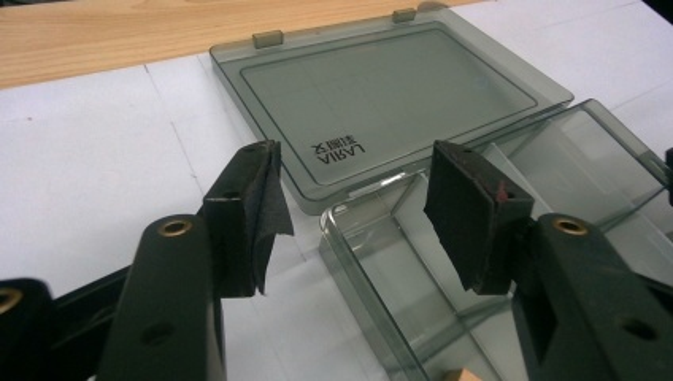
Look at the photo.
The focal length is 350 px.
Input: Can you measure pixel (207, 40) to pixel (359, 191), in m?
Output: 0.189 meters
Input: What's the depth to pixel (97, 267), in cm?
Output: 14.9 centimeters
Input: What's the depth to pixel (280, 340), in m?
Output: 0.149 meters
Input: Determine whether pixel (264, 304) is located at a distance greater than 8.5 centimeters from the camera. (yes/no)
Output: Yes
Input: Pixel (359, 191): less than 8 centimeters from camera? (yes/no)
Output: No
